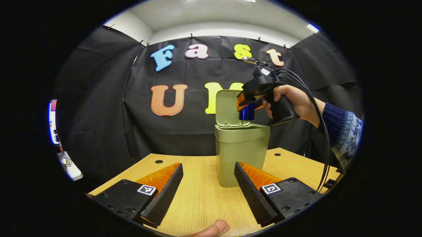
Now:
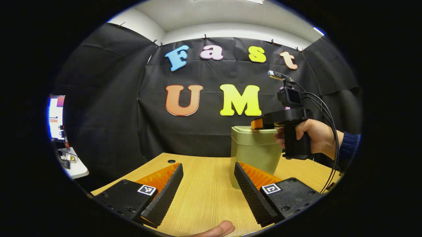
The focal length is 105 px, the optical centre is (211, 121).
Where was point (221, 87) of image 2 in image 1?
[206, 85]
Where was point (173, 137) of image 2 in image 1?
[159, 138]
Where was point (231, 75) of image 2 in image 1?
[216, 74]
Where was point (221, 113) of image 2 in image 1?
[206, 111]
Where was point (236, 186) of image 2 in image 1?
[227, 185]
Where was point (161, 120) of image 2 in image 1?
[146, 121]
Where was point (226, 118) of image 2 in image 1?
[212, 116]
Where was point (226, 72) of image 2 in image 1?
[211, 71]
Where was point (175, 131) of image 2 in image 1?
[161, 132]
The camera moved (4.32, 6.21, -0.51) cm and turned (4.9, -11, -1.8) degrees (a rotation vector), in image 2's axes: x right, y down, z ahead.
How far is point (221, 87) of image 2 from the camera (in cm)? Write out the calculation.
Match in image 1: (206, 85)
Lens distortion: too large to triangulate
Depth by eye ≈ 78.7 cm
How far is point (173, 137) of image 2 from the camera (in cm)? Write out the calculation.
Match in image 1: (159, 138)
Lens distortion: too large to triangulate
Depth by eye ≈ 75.3 cm
